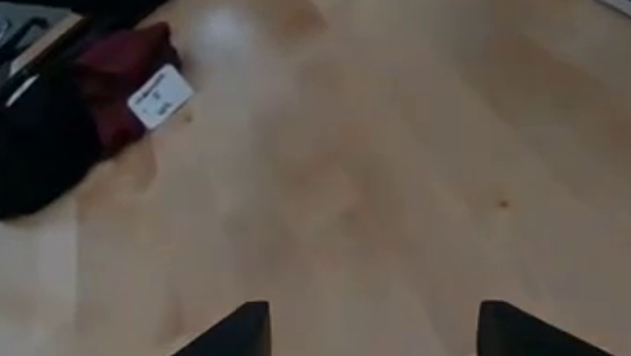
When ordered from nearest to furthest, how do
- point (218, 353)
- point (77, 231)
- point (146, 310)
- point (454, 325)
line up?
1. point (218, 353)
2. point (454, 325)
3. point (146, 310)
4. point (77, 231)

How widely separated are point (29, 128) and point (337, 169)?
358 mm

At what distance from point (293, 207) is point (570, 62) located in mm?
177

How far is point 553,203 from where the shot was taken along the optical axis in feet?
0.930

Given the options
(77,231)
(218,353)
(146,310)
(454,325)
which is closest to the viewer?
(218,353)

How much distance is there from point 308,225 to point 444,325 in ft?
0.374

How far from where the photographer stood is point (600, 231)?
0.263 m

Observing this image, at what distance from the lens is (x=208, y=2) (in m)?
0.638

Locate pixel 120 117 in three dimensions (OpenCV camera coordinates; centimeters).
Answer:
(-17.0, -5.2, 53.7)

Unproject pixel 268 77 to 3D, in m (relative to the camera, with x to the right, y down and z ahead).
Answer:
(-0.037, -0.078, 0.484)

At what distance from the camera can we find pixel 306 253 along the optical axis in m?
0.346

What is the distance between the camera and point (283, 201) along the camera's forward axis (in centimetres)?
38.4

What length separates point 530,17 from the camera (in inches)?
14.53

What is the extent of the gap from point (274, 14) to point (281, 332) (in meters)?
0.321

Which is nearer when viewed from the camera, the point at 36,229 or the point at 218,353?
the point at 218,353

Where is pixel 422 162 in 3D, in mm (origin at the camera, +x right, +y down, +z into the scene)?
(60, -8, 343)

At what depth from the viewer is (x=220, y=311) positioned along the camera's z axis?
0.354 metres

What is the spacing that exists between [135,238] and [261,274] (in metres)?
0.137

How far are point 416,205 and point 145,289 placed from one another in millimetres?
195

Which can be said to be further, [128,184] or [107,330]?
[128,184]

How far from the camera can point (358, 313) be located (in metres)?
0.302

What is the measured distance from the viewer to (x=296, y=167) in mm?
399

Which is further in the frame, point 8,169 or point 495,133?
point 8,169
